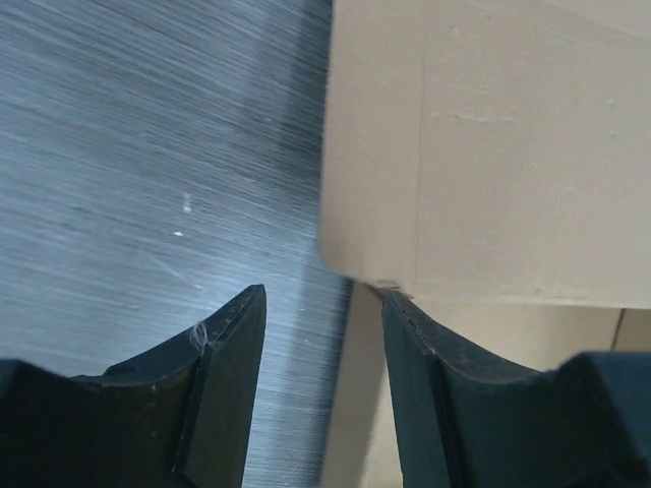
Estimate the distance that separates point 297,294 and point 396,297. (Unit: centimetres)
Roughly 12.5 cm.
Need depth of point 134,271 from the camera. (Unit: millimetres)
Roughly 217 mm.
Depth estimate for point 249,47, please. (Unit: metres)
Its depth is about 0.205 m.
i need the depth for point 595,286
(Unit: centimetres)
The depth is 25.5 cm.
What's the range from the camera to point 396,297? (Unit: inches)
5.1 in from the camera.
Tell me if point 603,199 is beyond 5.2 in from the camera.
yes
